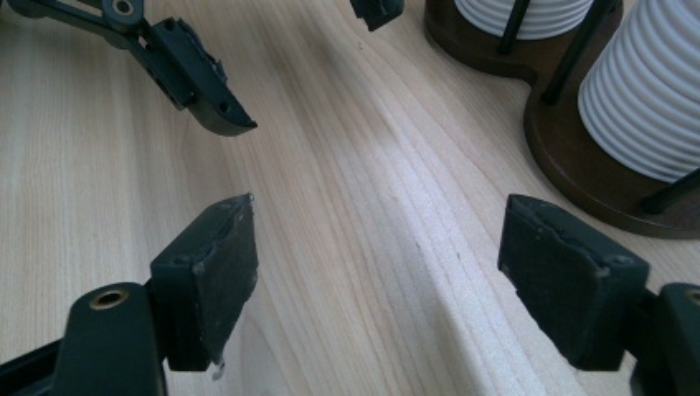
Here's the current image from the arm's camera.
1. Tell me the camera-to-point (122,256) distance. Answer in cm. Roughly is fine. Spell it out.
seventeen centimetres
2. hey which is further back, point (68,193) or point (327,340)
point (68,193)
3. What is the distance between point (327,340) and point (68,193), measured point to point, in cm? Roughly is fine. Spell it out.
sixteen centimetres
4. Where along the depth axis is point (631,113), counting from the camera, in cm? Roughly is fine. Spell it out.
fourteen centimetres
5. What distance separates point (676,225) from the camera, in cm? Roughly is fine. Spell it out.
fourteen centimetres
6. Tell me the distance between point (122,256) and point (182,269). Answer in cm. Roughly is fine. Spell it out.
fourteen centimetres
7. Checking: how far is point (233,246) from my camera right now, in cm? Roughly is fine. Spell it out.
eight centimetres
